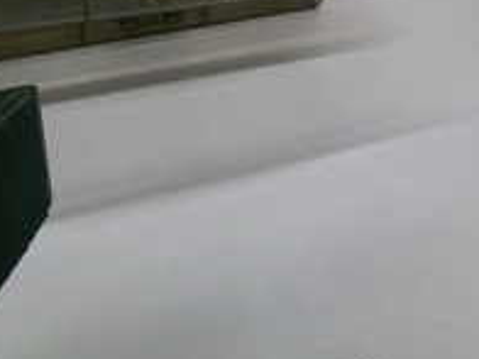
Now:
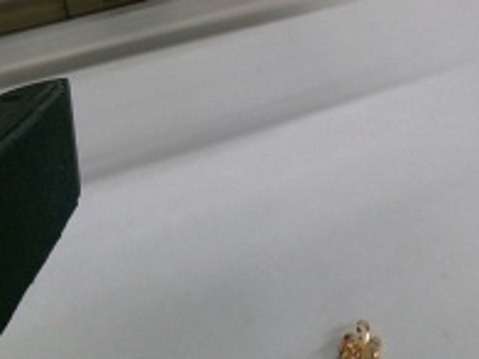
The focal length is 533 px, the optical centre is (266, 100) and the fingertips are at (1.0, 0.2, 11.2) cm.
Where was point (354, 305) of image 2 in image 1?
[361, 350]
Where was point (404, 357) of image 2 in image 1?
out of view
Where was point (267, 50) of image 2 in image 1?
[278, 90]
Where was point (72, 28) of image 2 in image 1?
[87, 54]
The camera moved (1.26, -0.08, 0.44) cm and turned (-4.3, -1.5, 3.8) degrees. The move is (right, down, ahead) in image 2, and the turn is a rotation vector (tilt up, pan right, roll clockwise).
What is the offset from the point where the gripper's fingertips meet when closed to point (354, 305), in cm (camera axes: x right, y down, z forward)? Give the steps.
Match in image 1: (361, 350)
Lens distortion: small
Corrected for the turn = (361, 350) rotated by (4.3, 1.5, -3.8) degrees = (387, 297)
Parallax in x = 387 - 354 = 33 px
Pixels from centre = 387 - 266 = 121 px
Depth = (focal length * move right - pixels from centre * move ahead) / parallax = (533 * 1.26 - 121 * 0.44) / 33 = (671.58 - 53.24) / 33 = 618.34 / 33 = 18.7 cm
Right of the camera = (x - centre x) * depth / focal length = (354 - 266) * 18.7 / 533 = 3.1 cm
Down from the camera = (y - centre y) * depth / focal length = (305 - 100) * 18.7 / 533 = 7.2 cm
Offset = (right, down, depth) - fingertips = (3.1, 7.2, 18.7) - (1.0, 0.2, 11.2) = (2.1, 7.0, 7.5) cm
Between the fingers? no
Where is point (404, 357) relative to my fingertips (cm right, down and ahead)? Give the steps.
Match in image 1: out of view, so can't triangulate
Estimated depth ~ 18.4 cm
Right of the camera = (x - centre x) * depth / focal length = (404 - 266) * 18.4 / 533 = 4.8 cm
Down from the camera = (y - centre y) * depth / focal length = (357 - 100) * 18.4 / 533 = 8.9 cm
Offset = (right, down, depth) - fingertips = (4.8, 8.9, 18.4) - (1.0, 0.2, 11.2) = (3.8, 8.7, 7.2) cm
Between the fingers? no
